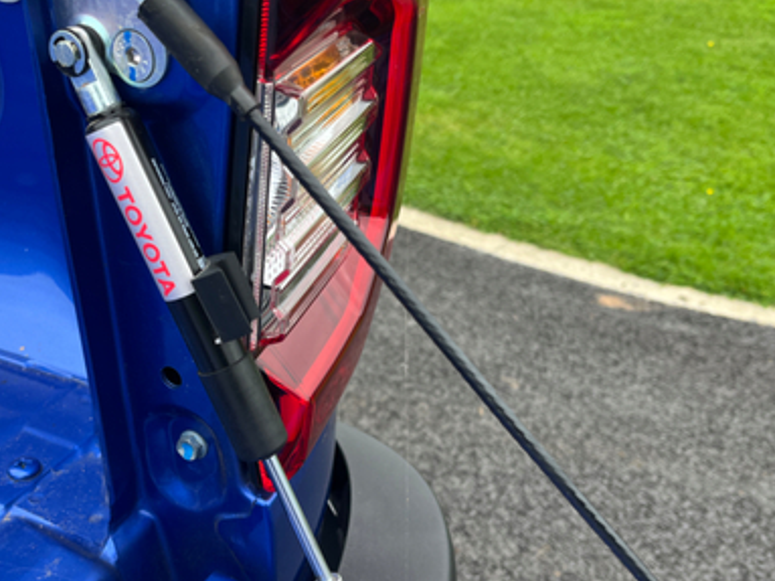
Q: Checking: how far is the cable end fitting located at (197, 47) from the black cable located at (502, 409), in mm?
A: Approximately 224 millimetres.
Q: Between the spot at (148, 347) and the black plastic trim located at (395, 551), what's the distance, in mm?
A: Approximately 269 millimetres.
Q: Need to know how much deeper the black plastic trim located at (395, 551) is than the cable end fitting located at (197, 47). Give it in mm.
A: Approximately 291 millimetres.
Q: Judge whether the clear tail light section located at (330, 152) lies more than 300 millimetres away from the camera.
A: Yes.
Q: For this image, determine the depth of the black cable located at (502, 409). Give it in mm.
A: Approximately 564 millimetres.
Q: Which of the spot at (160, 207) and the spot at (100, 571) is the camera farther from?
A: The spot at (100, 571).
